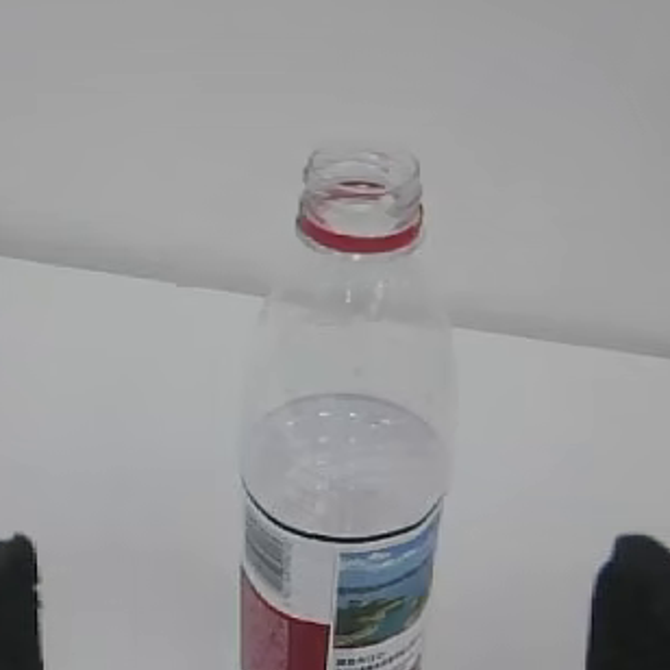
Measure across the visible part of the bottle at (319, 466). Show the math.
Physical span ~ 6.0 cm
Edge pixels: (239, 460), (447, 476)
Span in the image = sqrt((447 - 239)**2 + (476 - 460)**2) = 209 px
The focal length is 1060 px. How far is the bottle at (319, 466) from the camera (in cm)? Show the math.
Depth = focal length * physical span / span in the image = 1060 * 6.0 / 209 = 30.4 cm
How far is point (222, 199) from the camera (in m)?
0.590
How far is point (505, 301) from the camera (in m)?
0.591
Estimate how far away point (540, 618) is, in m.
0.432
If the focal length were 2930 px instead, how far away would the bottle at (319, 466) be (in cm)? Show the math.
Depth = focal length * physical span / span in the image = 2930 * 6.0 / 209 = 84.1 cm
